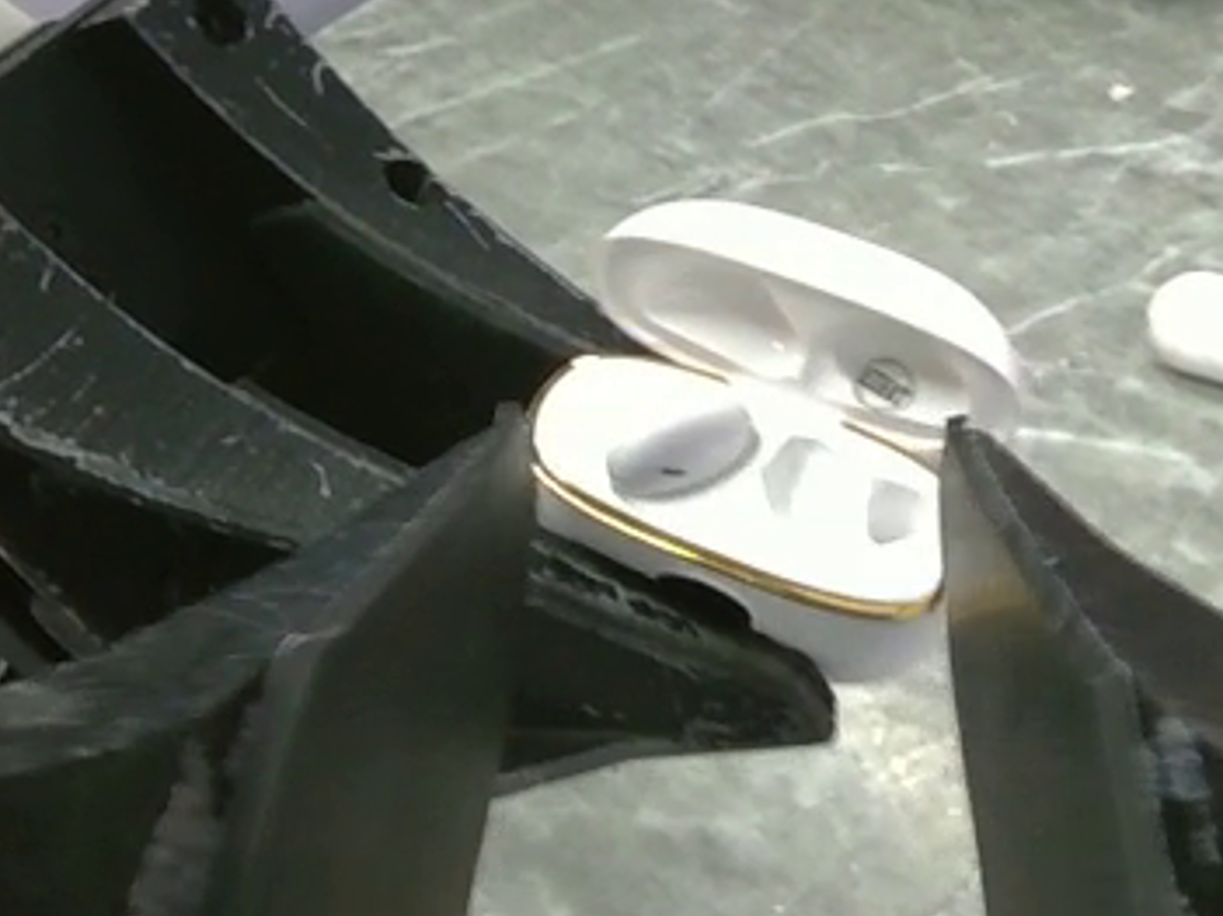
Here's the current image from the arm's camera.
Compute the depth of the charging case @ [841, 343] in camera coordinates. 16.3 centimetres
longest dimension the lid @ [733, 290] 5.1 centimetres
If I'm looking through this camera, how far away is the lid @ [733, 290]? 16.3 centimetres
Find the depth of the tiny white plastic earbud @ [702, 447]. 15.7 centimetres
